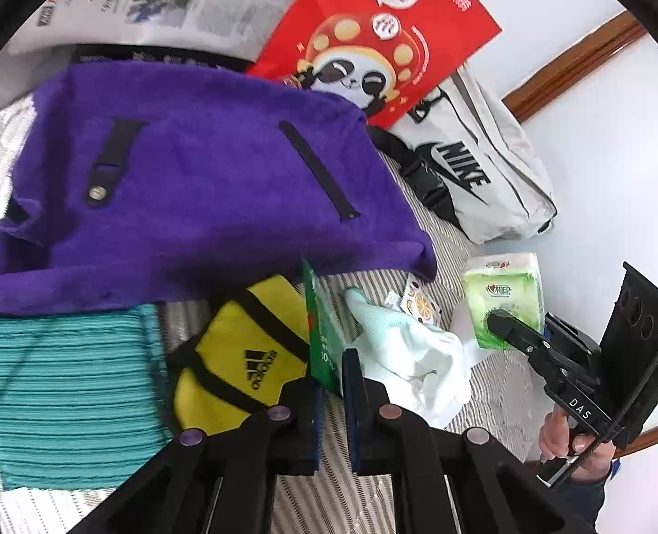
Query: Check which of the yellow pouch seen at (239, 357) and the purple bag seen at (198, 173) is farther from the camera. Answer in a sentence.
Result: Comparing how far the yellow pouch seen at (239, 357) and the purple bag seen at (198, 173) are from the camera, the farther is the purple bag.
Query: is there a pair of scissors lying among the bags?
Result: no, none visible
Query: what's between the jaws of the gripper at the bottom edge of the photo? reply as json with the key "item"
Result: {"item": "thin green packet"}
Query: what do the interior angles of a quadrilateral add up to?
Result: they add up to 360 degrees.
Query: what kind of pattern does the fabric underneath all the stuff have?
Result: thin stripes
